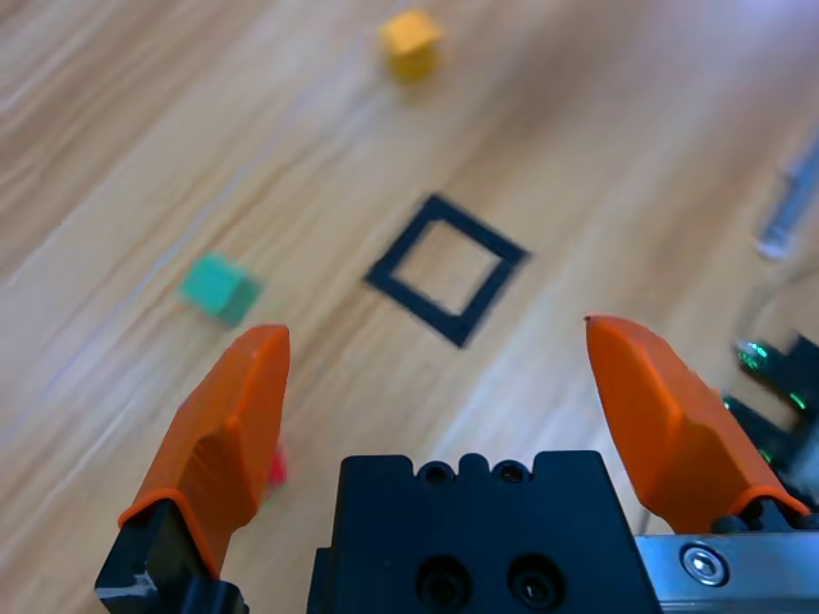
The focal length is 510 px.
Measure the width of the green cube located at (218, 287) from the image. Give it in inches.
Approximately 2.1 in
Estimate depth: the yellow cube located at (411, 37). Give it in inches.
Approximately 17.3 in
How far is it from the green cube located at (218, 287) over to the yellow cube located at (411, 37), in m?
Approximately 0.272 m
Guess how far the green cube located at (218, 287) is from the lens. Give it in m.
Approximately 0.385 m
